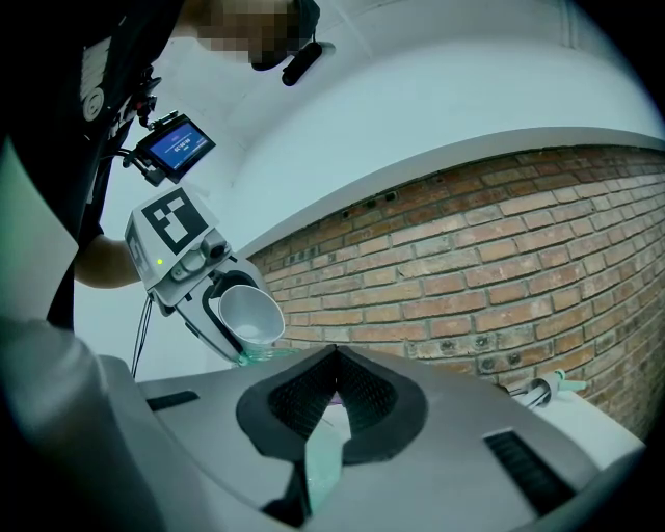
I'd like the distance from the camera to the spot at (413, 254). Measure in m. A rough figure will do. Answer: 0.46
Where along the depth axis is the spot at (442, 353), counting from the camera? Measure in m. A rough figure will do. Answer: 0.35
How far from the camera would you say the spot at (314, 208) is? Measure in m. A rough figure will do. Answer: 0.59
